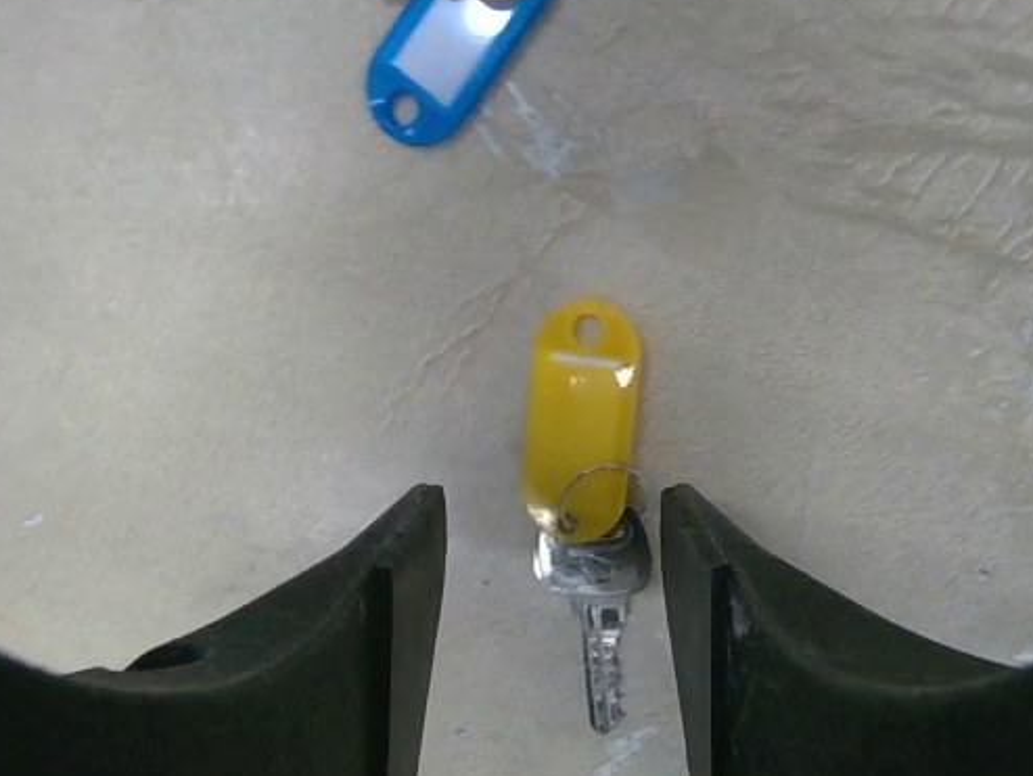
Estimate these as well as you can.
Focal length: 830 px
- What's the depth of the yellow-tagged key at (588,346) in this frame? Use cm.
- Approximately 16.2 cm.
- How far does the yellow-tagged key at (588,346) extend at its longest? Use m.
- Looks like 0.049 m.
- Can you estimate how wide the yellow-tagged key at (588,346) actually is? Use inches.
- I'd put it at 0.8 in.
